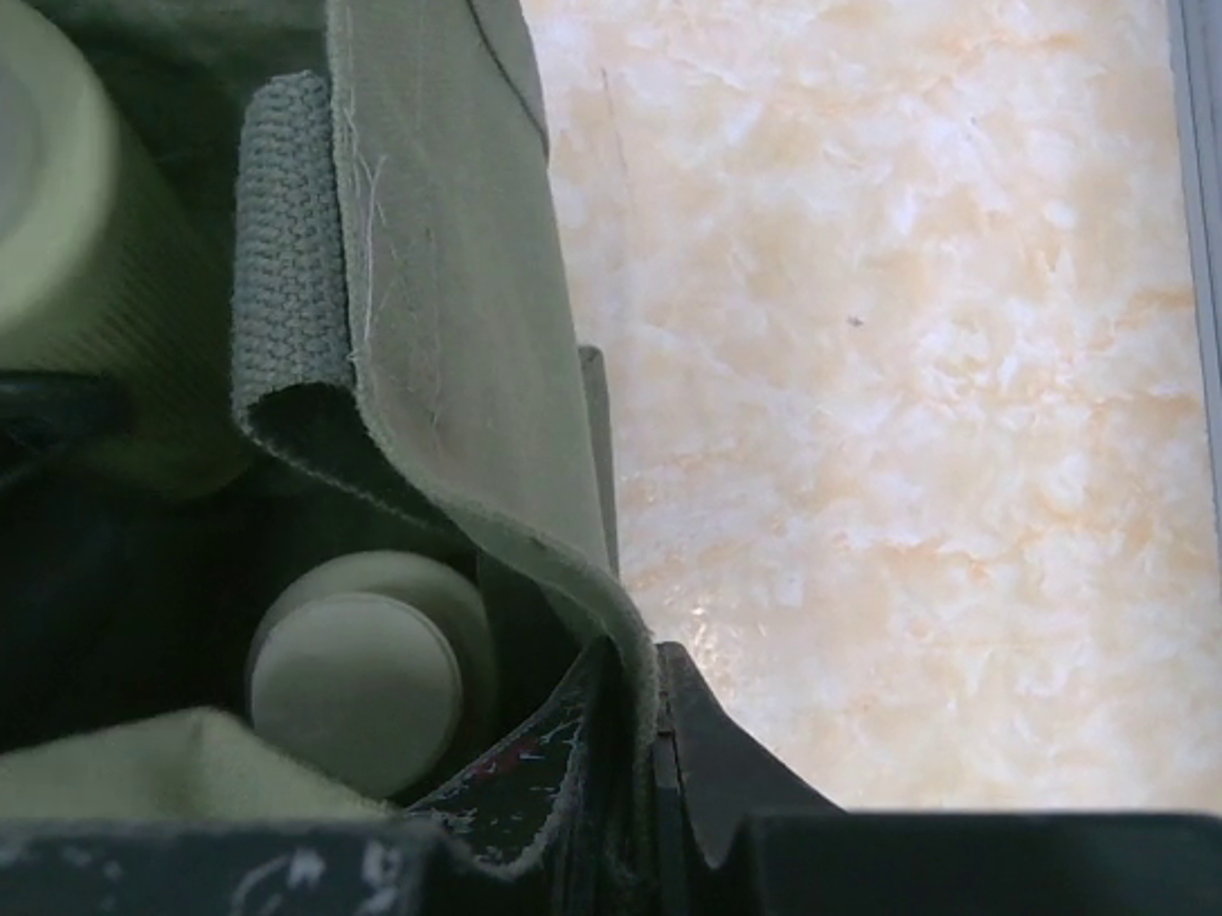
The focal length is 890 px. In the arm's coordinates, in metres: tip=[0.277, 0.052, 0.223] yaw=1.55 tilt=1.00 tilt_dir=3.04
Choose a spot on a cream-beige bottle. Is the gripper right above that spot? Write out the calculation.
Cream-beige bottle: pixel (32, 302)
Spot straight below the gripper: (571, 650)
Gap right in the picture ~ -0.102 m
Gap up in the picture ~ 0.057 m
Picture right, in the arm's axes = (cos(yaw), sin(yaw)) = (cos(1.55), sin(1.55)) = (0.021, 1.000)
Picture up, in the arm's axes = (-sin(yaw), cos(yaw)) = (-1.000, 0.021)
Move = gap right * picture right + gap up * picture up = -0.102 * (0.021, 1.000) + 0.057 * (-1.000, 0.021) = (-0.059, -0.101) m
New position = tip + move = (0.277, 0.052) + (-0.059, -0.101) = (0.218, -0.049) m
Distance to move = sqrt((-0.059)**2 + (-0.101)**2) = 0.117 m
Lined up (within 0.02 m)? 0.117 >= 0.02, so no
